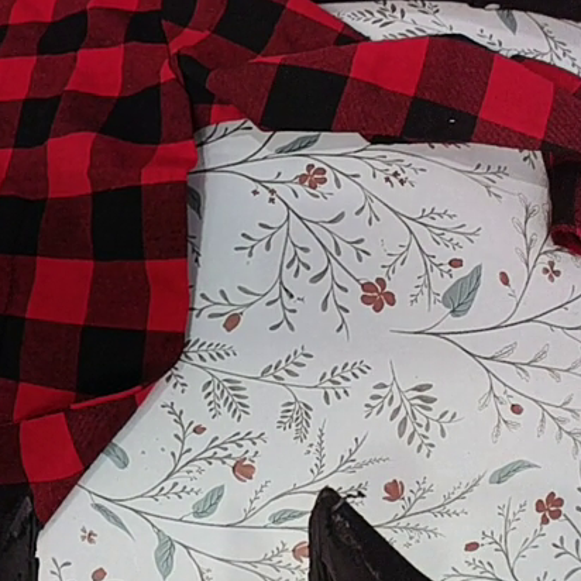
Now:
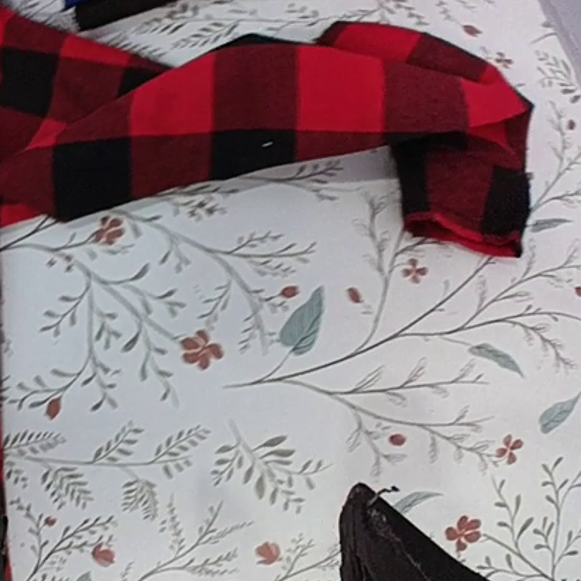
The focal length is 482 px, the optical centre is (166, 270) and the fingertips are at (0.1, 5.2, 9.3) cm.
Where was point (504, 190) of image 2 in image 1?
out of view
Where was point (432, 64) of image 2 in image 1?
out of view
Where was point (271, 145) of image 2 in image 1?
[455, 123]
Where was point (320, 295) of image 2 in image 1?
[479, 271]
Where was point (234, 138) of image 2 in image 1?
[428, 107]
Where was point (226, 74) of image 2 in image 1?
[435, 55]
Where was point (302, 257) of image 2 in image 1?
[469, 237]
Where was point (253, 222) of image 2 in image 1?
[435, 199]
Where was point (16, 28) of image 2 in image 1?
out of view
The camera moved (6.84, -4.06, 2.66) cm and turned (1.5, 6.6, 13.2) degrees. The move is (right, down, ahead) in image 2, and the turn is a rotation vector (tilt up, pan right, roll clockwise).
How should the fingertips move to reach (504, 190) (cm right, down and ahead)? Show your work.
In image 1: out of view, so can't triangulate
Depth by eye ≈ 19.0 cm
Right of the camera ≈ 16.3 cm
Down from the camera ≈ -3.9 cm
From the fingertips = (right, down, depth) − fingertips = (16.3, -3.9, 19.0) − (0.1, 5.2, 9.3) = (16.2, -9.1, 9.7) cm
Between the fingers? no
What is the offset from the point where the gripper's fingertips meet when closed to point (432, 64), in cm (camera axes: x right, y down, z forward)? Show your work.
In image 1: out of view, so can't triangulate
Depth by eye ≈ 20.0 cm
Right of the camera ≈ 13.3 cm
Down from the camera ≈ -10.3 cm
From the fingertips = (right, down, depth) − fingertips = (13.3, -10.3, 20.0) − (0.1, 5.2, 9.3) = (13.2, -15.5, 10.7) cm
Between the fingers? no
